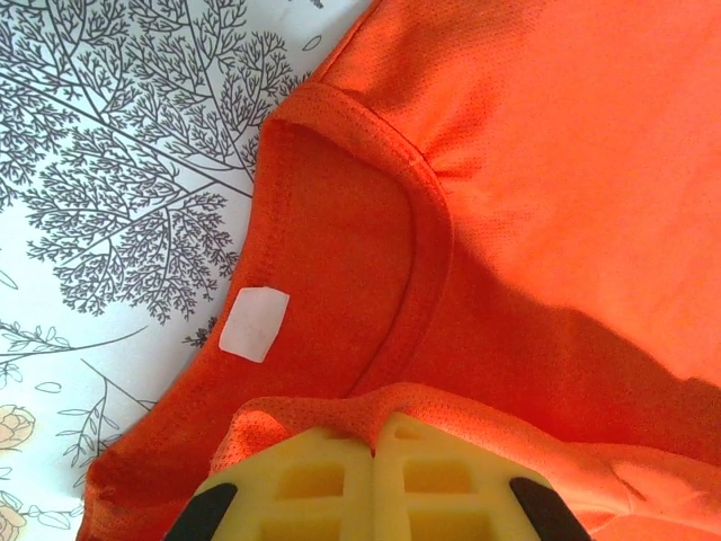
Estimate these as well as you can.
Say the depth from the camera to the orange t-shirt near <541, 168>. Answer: 7.0 inches
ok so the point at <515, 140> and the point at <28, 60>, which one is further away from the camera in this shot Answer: The point at <515, 140>
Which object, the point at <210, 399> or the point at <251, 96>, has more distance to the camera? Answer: The point at <210, 399>
